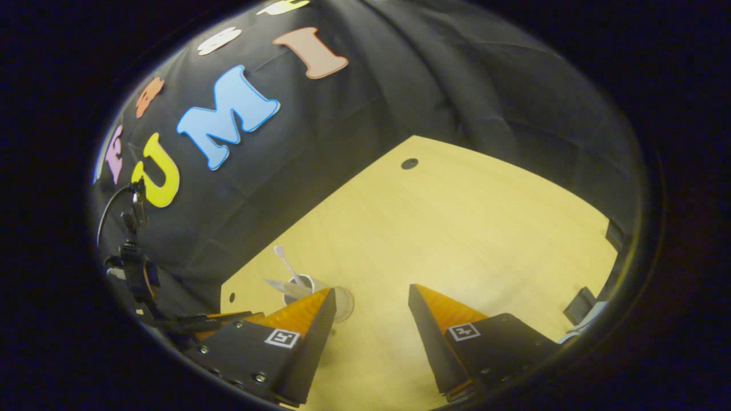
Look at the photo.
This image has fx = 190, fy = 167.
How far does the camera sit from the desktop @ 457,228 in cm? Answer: 34.4
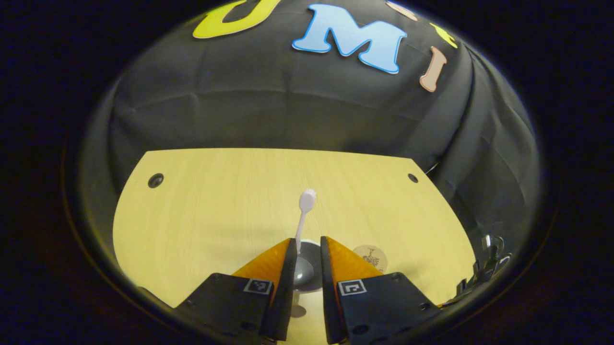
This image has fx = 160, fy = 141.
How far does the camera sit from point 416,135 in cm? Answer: 67.0
